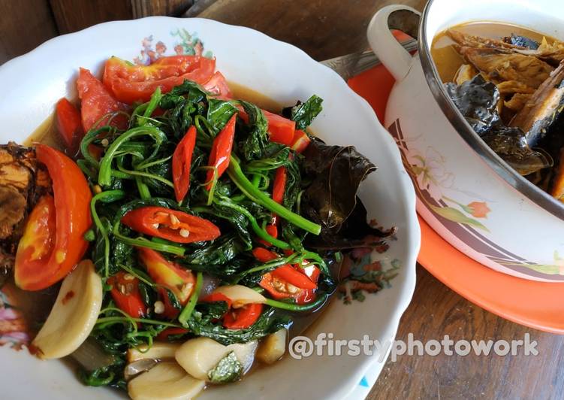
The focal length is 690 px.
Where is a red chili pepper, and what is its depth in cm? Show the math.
Position in the image: (170, 225)
Edge pixels: (122, 216), (221, 233)
Apparent size = sqrt((221 - 122)^2 + (233 - 216)^2) = 100 px
True size: about 3.9 cm
Depth = focal length * true size / apparent size = 690 * 3.9 / 100 = 26.9 cm
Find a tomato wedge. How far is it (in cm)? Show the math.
Position in the image: (62, 230)
Edge pixels: (40, 289), (70, 159)
Apparent size = sqrt((70 - 40)^2 + (289 - 159)^2) = 133 px
True size: about 5.0 cm
Depth = focal length * true size / apparent size = 690 * 5.0 / 133 = 25.9 cm
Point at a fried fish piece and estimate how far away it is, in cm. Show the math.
Position in the image: (508, 66)
Edge pixels: (459, 52), (548, 76)
Apparent size = sqrt((548 - 459)^2 + (76 - 52)^2) = 92 px
True size: about 4.1 cm
Depth = focal length * true size / apparent size = 690 * 4.1 / 92 = 30.7 cm
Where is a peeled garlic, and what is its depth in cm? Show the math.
Position in the image: (71, 313)
Edge pixels: (49, 358), (93, 265)
Apparent size = sqrt((93 - 49)^2 + (358 - 265)^2) = 103 px
True size: about 3.8 cm
Depth = focal length * true size / apparent size = 690 * 3.8 / 103 = 25.5 cm
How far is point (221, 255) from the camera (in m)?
0.28
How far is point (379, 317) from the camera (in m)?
0.27
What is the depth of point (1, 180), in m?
0.26
